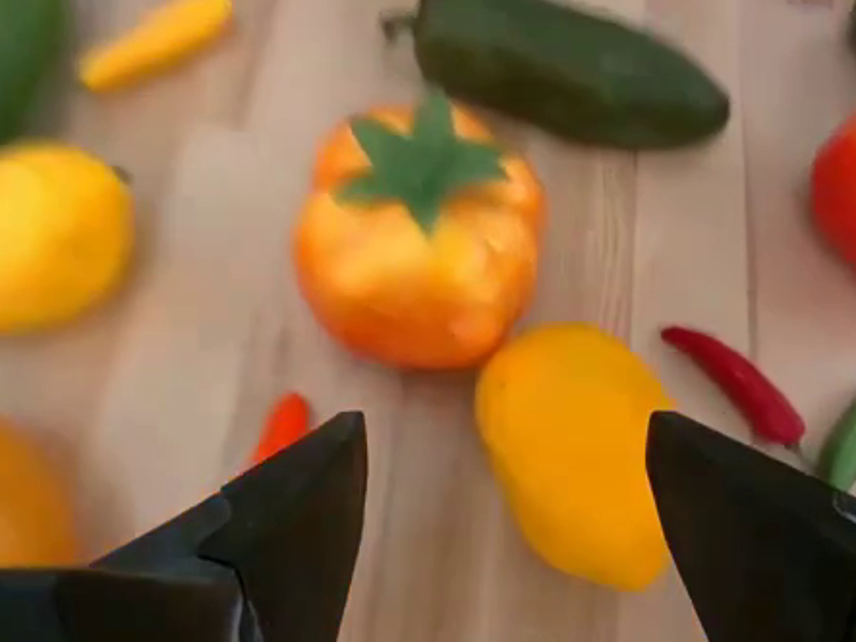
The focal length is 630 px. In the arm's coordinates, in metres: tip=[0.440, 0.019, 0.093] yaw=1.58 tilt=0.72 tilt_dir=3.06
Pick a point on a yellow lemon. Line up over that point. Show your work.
Yellow lemon: at (16, 234)
Where the gripper would land: (459, 506)
Gap right in the image ≈ -0.129 m
Gap up in the image ≈ 0.067 m
Image right, in the arm's axes = (cos(yaw), sin(yaw)) = (cos(1.58), sin(1.58)) = (-0.009, 1.000)
Image up, in the arm's axes = (-sin(yaw), cos(yaw)) = (-1.000, -0.009)
Move = gap right × image right + gap up × image up = -0.129 × (-0.009, 1.000) + 0.067 × (-1.000, -0.009) = (-0.066, -0.130) m
New position = tip + move = (0.440, 0.019) + (-0.066, -0.130) = (0.374, -0.111) m
Length of the move = √((-0.066)² + (-0.130)²) = 0.146 m
Lined up to begin with (within 0.02 m)? 0.146 ≥ 0.02, so no
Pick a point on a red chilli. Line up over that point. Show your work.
Red chilli: at (777, 424)
Where the gripper would land: (459, 506)
Gap right in the image ≈ 0.104 m
Gap up in the image ≈ 0.025 m
Image right, in the arm's axes = (cos(yaw), sin(yaw)) = (cos(1.58), sin(1.58)) = (-0.009, 1.000)
Image up, in the arm's axes = (-sin(yaw), cos(yaw)) = (-1.000, -0.009)
Move = gap right × image right + gap up × image up = 0.104 × (-0.009, 1.000) + 0.025 × (-1.000, -0.009) = (-0.026, 0.104) m
New position = tip + move = (0.440, 0.019) + (-0.026, 0.104) = (0.414, 0.123) m
Length of the move = √((-0.026)² + 0.104²) = 0.107 m
Lined up to begin with (within 0.02 m)? 0.107 ≥ 0.02, so no
